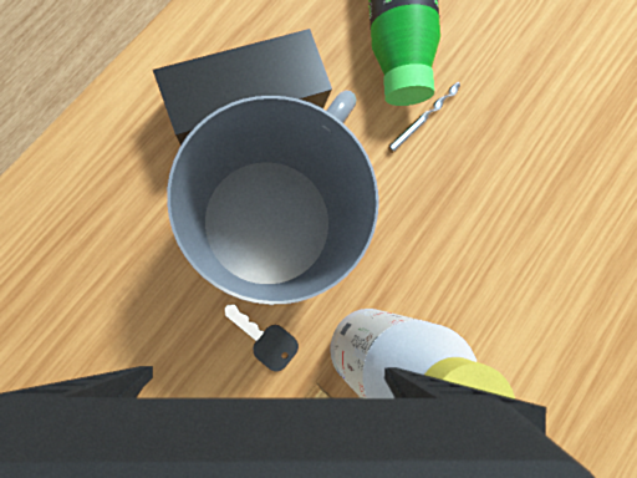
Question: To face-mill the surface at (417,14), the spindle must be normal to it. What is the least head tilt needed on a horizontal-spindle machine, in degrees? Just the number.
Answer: 89

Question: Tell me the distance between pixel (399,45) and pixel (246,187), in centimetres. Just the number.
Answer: 12.2

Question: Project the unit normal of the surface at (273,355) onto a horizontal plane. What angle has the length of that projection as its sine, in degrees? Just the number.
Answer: 0

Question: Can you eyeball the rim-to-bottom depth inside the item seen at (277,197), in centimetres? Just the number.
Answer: 8.1

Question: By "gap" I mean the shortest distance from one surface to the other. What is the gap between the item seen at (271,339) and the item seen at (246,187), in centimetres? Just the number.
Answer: 1.5

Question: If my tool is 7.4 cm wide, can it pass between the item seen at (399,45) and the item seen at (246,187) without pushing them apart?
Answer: no

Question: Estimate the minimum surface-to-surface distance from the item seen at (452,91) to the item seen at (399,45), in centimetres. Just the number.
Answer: 0.9

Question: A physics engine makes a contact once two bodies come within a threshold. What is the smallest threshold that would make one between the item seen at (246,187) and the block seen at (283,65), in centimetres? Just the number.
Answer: 1.1

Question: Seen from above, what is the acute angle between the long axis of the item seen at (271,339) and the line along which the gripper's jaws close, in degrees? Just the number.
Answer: 39

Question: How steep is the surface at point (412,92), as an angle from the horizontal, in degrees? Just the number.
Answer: 90

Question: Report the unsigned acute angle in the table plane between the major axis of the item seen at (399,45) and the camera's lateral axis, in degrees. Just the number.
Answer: 87

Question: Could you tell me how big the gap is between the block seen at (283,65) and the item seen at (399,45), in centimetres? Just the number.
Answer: 3.7

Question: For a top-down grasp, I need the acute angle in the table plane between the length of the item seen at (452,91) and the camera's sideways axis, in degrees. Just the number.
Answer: 44

